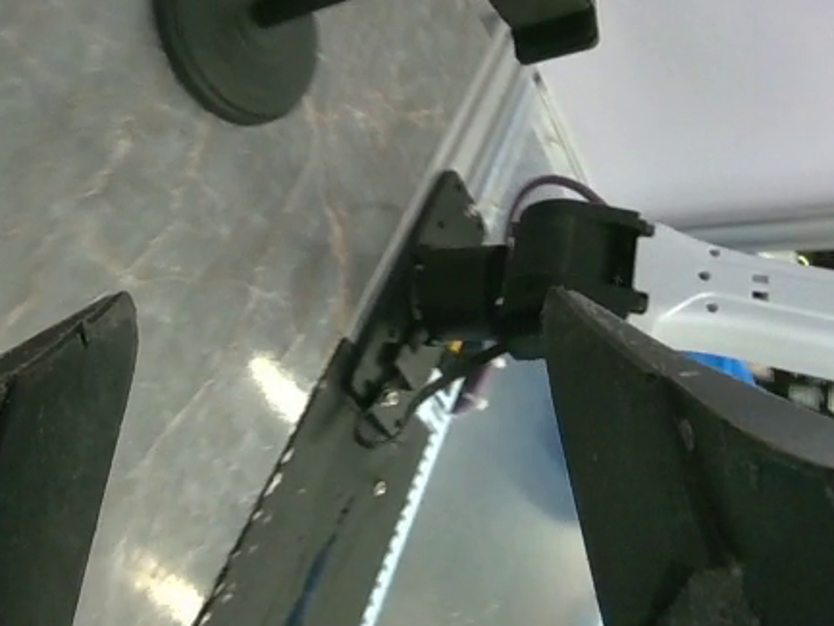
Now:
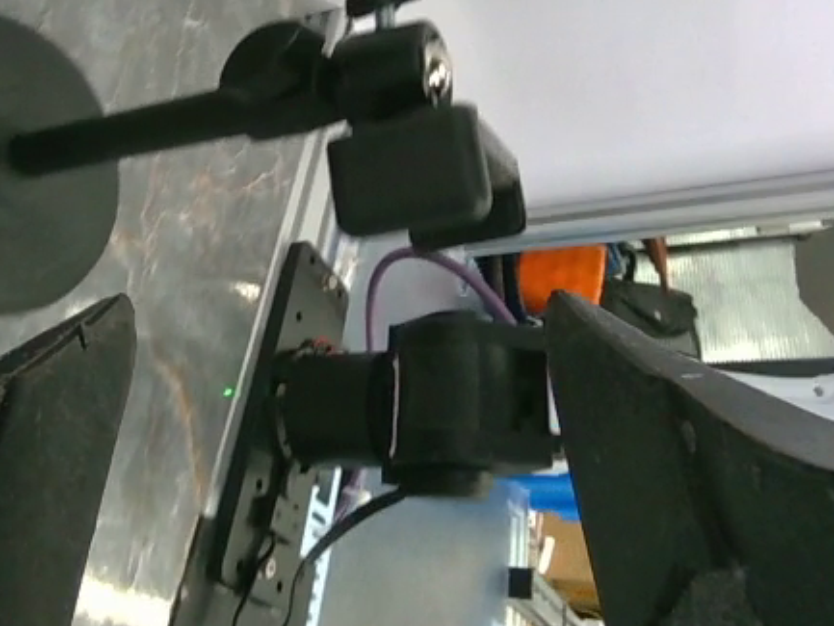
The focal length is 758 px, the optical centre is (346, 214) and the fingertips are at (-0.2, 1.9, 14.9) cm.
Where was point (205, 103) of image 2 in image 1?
out of view
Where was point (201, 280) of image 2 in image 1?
[367, 164]
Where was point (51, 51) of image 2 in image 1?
out of view
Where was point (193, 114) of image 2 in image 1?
out of view
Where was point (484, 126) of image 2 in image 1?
out of view
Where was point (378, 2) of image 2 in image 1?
out of view
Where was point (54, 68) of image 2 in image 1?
out of view
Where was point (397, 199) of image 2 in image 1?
out of view
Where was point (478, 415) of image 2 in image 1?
[569, 267]
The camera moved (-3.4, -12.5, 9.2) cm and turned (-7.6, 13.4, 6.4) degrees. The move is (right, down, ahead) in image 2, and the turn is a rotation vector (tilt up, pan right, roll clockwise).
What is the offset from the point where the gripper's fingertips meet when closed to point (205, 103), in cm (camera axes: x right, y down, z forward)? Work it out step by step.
In image 1: out of view, so can't triangulate
Estimated depth ≈ 22.4 cm
Right of the camera = (x - centre x) · depth / focal length = (205 - 346) · 22.4 / 758 = -4.2 cm
Down from the camera = (y - centre y) · depth / focal length = (103 - 214) · 22.4 / 758 = -3.3 cm
Offset = (right, down, depth) - fingertips = (-4.2, -3.3, 22.4) - (-0.2, 1.9, 14.9) = (-4.0, -5.2, 7.5) cm
Between the fingers? no
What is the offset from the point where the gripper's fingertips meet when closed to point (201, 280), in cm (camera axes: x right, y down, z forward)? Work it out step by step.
In image 1: (367, 164)
Lens distortion: small
Without the rotation = (367, 164) rotated by (7.6, -13.4, -6.4) degrees = (174, 67)
Shift in y = 67 - 280 = -213 px
Pixels from centre = 67 - 214 = -147 px
Depth = (focal length · move down - pixels from centre · move ahead) / shift = (758 · (-12.5) - (-147) · 9.2) / (-213) = (-9475 - (-1352.4)) / (-213) = -8122.6 / (-213) = 38.1 cm
Right of the camera = (x - centre x) · depth / focal length = (201 - 346) · 38.1 / 758 = -7.3 cm
Down from the camera = (y - centre y) · depth / focal length = (280 - 214) · 38.1 / 758 = 3.3 cm
Offset = (right, down, depth) - fingertips = (-7.3, 3.3, 38.1) - (-0.2, 1.9, 14.9) = (-7.1, 1.4, 23.2) cm
Between the fingers? no
